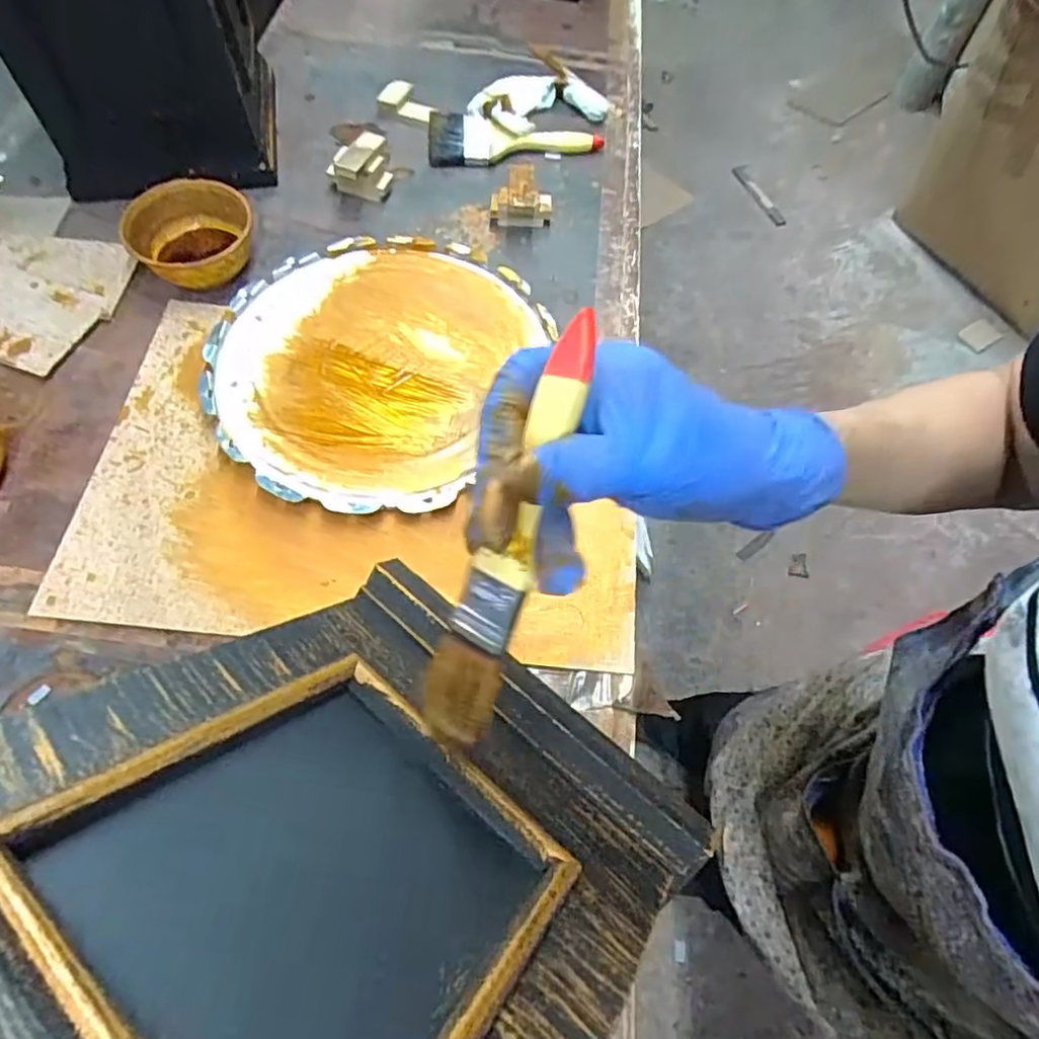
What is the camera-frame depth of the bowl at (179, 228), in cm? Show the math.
Opposite edges: (119, 232), (253, 232)
Actual size across the view ~ 12.9 cm
Size in the image = 253 - 119 = 134 px
Focal length ~ 630 px
Distance from the camera = focal length * actual size / size in the image = 630 * 12.9 / 134 = 60.6 cm
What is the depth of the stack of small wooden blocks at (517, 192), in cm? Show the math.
Opposite edges: (521, 163), (521, 228)
Actual size across the view ~ 6.8 cm
Size in the image = 228 - 163 = 65 px
Distance from the camera = focal length * actual size / size in the image = 630 * 6.8 / 65 = 65.9 cm
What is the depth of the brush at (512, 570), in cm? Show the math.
Opposite edges: (582, 308), (444, 744)
Actual size across the view ~ 15.8 cm
Size in the image = sqrt((582 - 444)**2 + (744 - 308)**2) = 457 px
Distance from the camera = focal length * actual size / size in the image = 630 * 15.8 / 457 = 21.8 cm
